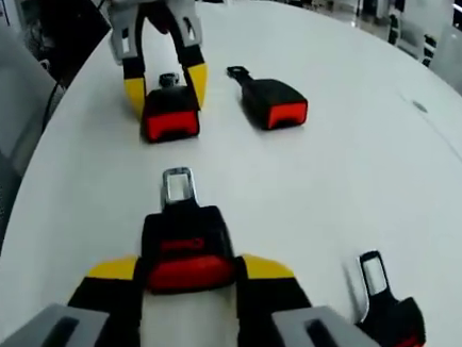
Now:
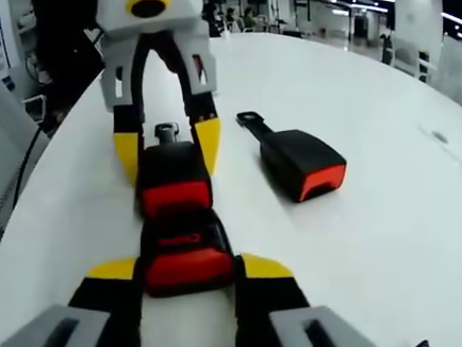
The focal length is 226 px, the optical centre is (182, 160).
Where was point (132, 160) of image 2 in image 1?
[139, 98]
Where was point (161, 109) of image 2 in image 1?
[164, 63]
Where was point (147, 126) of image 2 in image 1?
[148, 74]
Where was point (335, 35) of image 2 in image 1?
[343, 9]
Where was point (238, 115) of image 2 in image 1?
[228, 68]
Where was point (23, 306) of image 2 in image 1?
[47, 210]
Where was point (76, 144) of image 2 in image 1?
[88, 92]
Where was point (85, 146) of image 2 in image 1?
[97, 93]
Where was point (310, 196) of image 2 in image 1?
[277, 126]
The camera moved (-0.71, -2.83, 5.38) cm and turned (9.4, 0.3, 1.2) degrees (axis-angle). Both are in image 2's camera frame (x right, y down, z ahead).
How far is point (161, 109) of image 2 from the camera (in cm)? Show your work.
Same point in image 1: (164, 63)
Lens distortion: too large to triangulate
Estimated depth ≈ 33.3 cm
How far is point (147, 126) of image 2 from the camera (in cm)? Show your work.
Same point in image 1: (148, 74)
Lens distortion: too large to triangulate
Estimated depth ≈ 28.9 cm
